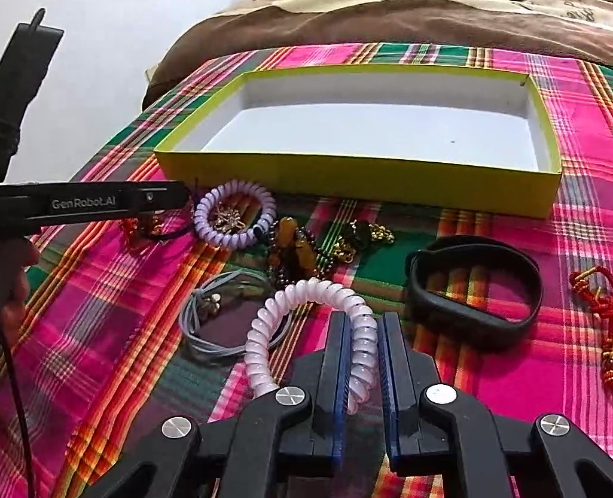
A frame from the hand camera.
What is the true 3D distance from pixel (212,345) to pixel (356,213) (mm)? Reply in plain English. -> The segment joining pixel (212,345) and pixel (356,213) has a length of 113mm.
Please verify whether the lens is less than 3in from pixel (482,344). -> No.
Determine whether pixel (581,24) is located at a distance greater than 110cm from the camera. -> No.
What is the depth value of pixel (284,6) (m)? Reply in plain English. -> Pixel (284,6) sits 0.84m from the camera.
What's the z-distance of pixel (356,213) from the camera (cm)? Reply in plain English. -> Pixel (356,213) appears at a camera distance of 22cm.
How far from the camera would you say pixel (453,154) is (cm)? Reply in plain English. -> The estimated depth of pixel (453,154) from the camera is 24cm.
